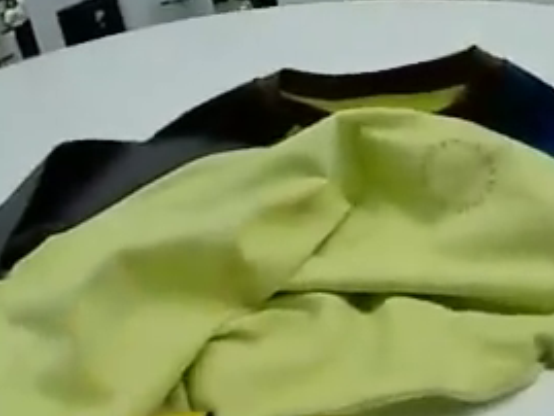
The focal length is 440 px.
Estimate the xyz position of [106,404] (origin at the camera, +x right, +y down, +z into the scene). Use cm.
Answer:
(-5.0, 5.9, 11.3)

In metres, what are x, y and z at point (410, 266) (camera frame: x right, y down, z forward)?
(0.052, 0.023, 0.162)

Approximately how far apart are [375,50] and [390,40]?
5.6cm

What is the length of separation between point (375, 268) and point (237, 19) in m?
0.78

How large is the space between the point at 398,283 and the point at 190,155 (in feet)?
0.58

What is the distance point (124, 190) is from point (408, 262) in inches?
6.86

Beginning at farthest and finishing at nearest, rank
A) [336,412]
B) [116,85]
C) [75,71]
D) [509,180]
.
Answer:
1. [75,71]
2. [116,85]
3. [509,180]
4. [336,412]

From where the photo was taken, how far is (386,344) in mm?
134

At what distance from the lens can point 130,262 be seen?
13.9 cm

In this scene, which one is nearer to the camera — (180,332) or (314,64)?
(180,332)

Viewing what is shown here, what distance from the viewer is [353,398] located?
4.45 inches

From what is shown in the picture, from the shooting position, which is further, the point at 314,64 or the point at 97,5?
the point at 97,5

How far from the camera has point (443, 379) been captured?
0.12 metres

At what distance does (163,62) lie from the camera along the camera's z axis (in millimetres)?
581

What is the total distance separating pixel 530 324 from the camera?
0.418ft

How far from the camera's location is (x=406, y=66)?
0.804 feet

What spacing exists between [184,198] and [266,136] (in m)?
0.11

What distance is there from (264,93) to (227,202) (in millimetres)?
103

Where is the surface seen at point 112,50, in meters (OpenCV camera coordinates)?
(-0.339, -0.333, 0.818)

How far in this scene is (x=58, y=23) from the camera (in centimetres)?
224.2

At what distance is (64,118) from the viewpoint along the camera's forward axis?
0.45m

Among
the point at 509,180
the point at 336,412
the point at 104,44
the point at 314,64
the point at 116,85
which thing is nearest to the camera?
the point at 336,412

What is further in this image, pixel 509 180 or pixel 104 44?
pixel 104 44
